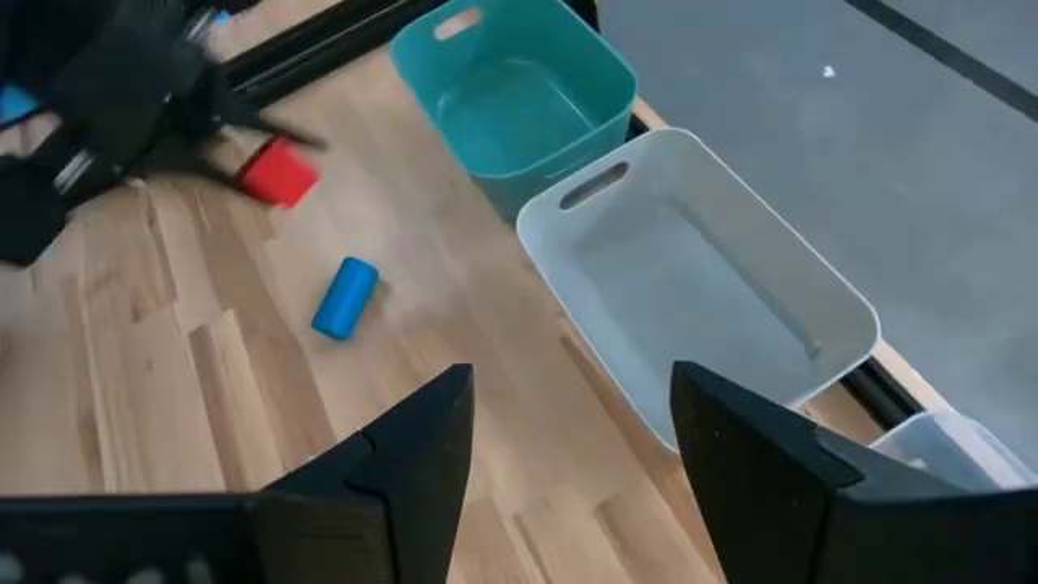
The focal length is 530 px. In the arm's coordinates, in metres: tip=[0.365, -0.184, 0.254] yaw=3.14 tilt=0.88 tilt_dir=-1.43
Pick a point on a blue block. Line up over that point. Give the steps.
Blue block: pixel (351, 289)
Going straight down, the gripper lands at: (614, 520)
Error right in the picture ≈ -0.191 m
Error up in the picture ≈ 0.167 m
Picture right, in the arm's axes = (cos(yaw), sin(yaw)) = (cos(3.14), sin(3.14)) = (-1.000, 0.002)
Picture up, in the arm's axes = (-sin(yaw), cos(yaw)) = (-0.002, -1.000)
Move = error right × picture right + error up × picture up = -0.191 × (-1.000, 0.002) + 0.167 × (-0.002, -1.000) = (0.191, -0.167) m
New position = tip + move = (0.365, -0.184) + (0.191, -0.167) = (0.556, -0.351) m
Distance to move = √(0.191² + (-0.167)²) = 0.254 m
Already lined up (within 0.02 m)? 0.254 ≥ 0.02, so no
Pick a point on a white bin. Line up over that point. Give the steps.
White bin: pixel (690, 281)
Going straight down, the gripper lands at: (614, 520)
Error right in the picture ≈ 0.070 m
Error up in the picture ≈ 0.165 m
Picture right, in the arm's axes = (cos(yaw), sin(yaw)) = (cos(3.14), sin(3.14)) = (-1.000, 0.002)
Picture up, in the arm's axes = (-sin(yaw), cos(yaw)) = (-0.002, -1.000)
Move = error right × picture right + error up × picture up = 0.070 × (-1.000, 0.002) + 0.165 × (-0.002, -1.000) = (-0.070, -0.165) m
New position = tip + move = (0.365, -0.184) + (-0.070, -0.165) = (0.295, -0.349) m
Distance to move = √((-0.070)² + (-0.165)²) = 0.179 m
Already lined up (within 0.02 m)? 0.179 ≥ 0.02, so no
